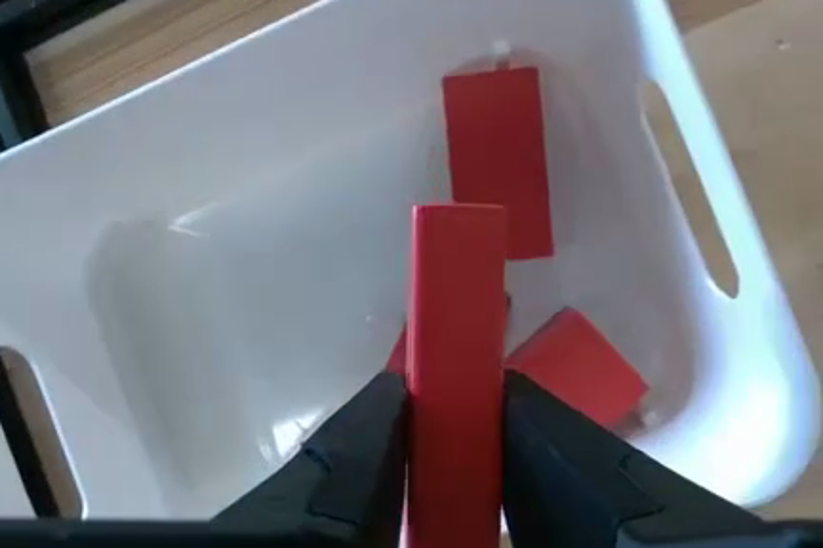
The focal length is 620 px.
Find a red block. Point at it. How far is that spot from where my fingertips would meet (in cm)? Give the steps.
Where the fingertips would meet: at (457, 402), depth ≈ 11.0 cm
Red block: at (458, 299), depth ≈ 9.5 cm
Forward = object depth - fingertip depth = 9.5 - 11.0 = -1.5 cm
Right of the fingertips ≈ -0.1 cm
Down from the fingertips ≈ -1.8 cm
Straight-line distance = √(forward² + right² + down²) = √((-1.5)² + (-0.1)² + (-1.8)²) = 2.3 cm
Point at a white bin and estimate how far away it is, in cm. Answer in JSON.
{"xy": [170, 250], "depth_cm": 22.9}
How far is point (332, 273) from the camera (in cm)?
22.3
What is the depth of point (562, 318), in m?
0.199
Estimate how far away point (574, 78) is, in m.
0.209
